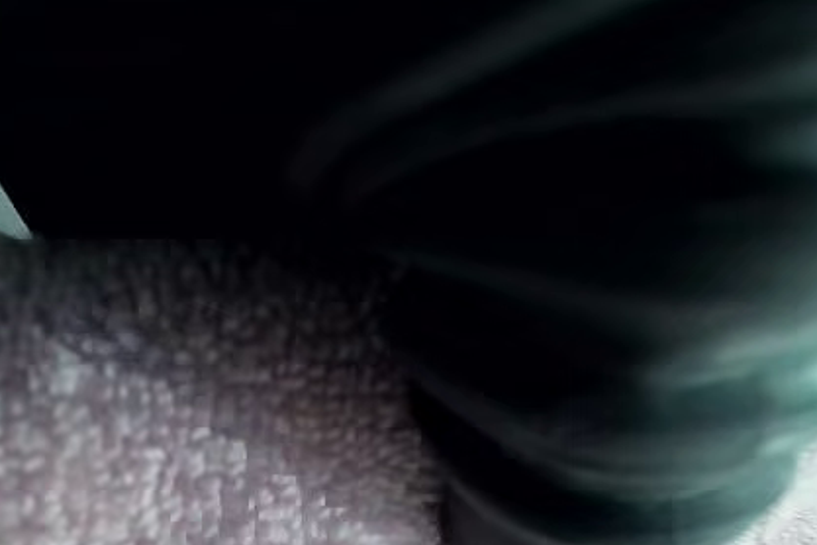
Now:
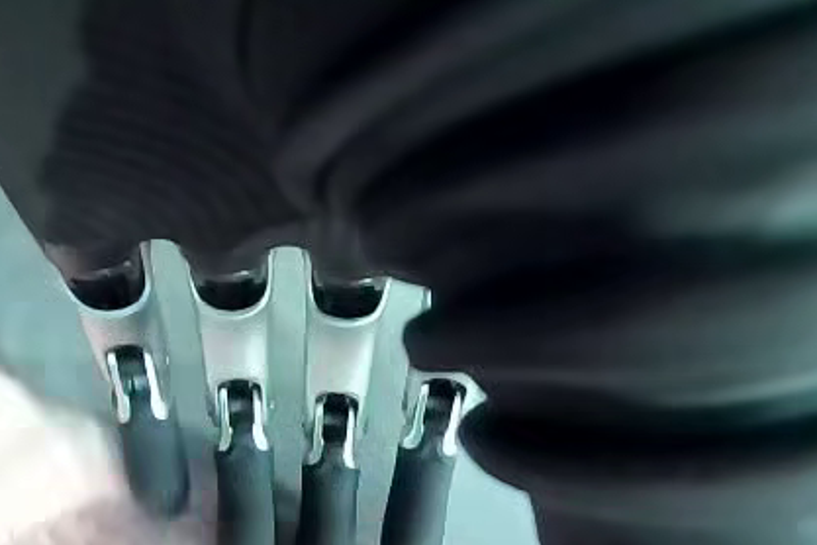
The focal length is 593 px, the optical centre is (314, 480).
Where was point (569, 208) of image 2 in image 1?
on the gripper
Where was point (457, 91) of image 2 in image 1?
on the gripper
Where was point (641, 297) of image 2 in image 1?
on the gripper
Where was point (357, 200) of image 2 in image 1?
on the gripper
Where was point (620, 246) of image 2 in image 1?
on the gripper
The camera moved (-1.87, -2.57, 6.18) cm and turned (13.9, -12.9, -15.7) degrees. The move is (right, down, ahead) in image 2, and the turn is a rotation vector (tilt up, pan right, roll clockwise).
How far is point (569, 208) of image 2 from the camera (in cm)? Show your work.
Match in image 1: it moves with the camera, so can't triangulate
Depth ~ 4.8 cm
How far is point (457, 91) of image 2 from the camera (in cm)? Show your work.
Match in image 1: it moves with the camera, so can't triangulate
Depth ~ 5.0 cm
